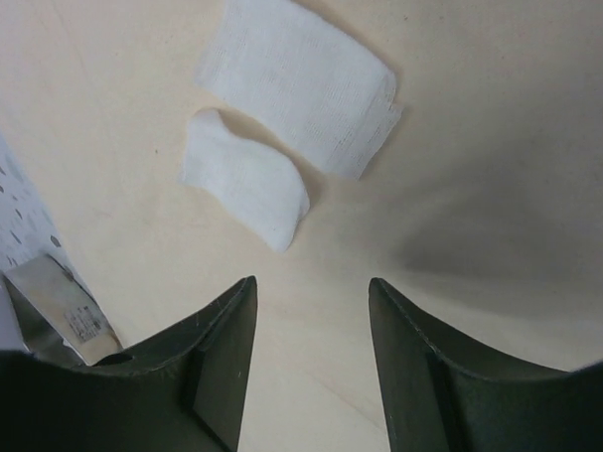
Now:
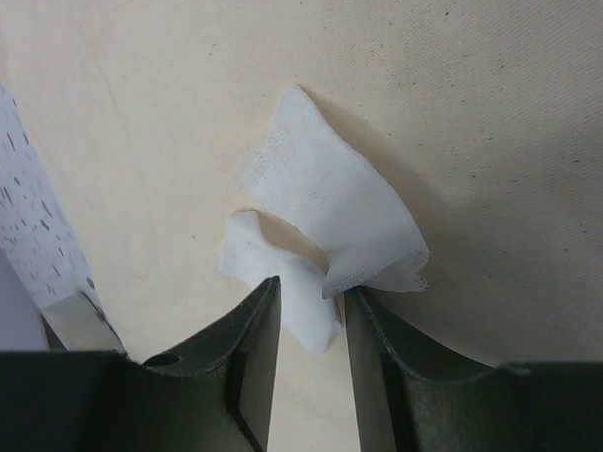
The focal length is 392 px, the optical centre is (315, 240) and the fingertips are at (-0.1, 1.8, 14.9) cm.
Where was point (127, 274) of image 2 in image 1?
[92, 215]
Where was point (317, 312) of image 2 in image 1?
[284, 202]
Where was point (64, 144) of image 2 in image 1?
[12, 81]
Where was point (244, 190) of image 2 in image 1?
[203, 89]
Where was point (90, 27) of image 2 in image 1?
out of view
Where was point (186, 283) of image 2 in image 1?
[153, 208]
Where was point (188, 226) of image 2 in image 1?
[150, 141]
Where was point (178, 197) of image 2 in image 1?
[138, 112]
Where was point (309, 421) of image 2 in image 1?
[284, 327]
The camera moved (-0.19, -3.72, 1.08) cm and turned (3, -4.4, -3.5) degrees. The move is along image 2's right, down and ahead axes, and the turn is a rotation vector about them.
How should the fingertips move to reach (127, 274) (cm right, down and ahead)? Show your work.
Same point in image 1: (92, 215)
Lens distortion: small
With the camera's turn undone = (92, 215) rotated by (-3, 4.4, 3.5) degrees = (132, 224)
Shift in y = 224 − 274 = -50 px
Pixels from centre = 224 − 240 = -16 px
Depth = (focal length × move down − pixels from centre × move ahead) ÷ shift = (392 × (-3.72) − (-16) × 1.08) ÷ (-50) = (-1458.24 − (-17.28)) ÷ (-50) = -1440.96 ÷ (-50) = 28.8 cm
Right of the camera = (x − centre x) × depth ÷ focal length = (127 − 315) × 28.8 ÷ 392 = -13.8 cm
Down from the camera = (y − centre y) × depth ÷ focal length = (274 − 240) × 28.8 ÷ 392 = 2.5 cm
From the fingertips = (right, down, depth) − fingertips = (-13.8, 2.5, 28.8) − (-0.1, 1.8, 14.9) = (-13.7, 0.7, 13.9) cm
Between the fingers? no
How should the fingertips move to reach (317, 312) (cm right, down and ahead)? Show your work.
Same point in image 1: (284, 202)
Lens distortion: small
With the camera's turn undone = (284, 202) rotated by (-3, 4.4, 3.5) degrees = (316, 222)
Shift in y = 222 − 312 = -90 px
Pixels from centre = 222 − 240 = -18 px
Depth = (focal length × move down − pixels from centre × move ahead) ÷ shift = (392 × (-3.72) − (-18) × 1.08) ÷ (-90) = (-1458.24 − (-19.44)) ÷ (-90) = -1438.8 ÷ (-90) = 16.0 cm
Right of the camera = (x − centre x) × depth ÷ focal length = (317 − 315) × 16.0 ÷ 392 = 0.1 cm
Down from the camera = (y − centre y) × depth ÷ focal length = (312 − 240) × 16.0 ÷ 392 = 2.9 cm
From the fingertips = (right, down, depth) − fingertips = (0.1, 2.9, 16.0) − (-0.1, 1.8, 14.9) = (0.2, 1.1, 1.1) cm
Between the fingers? maybe
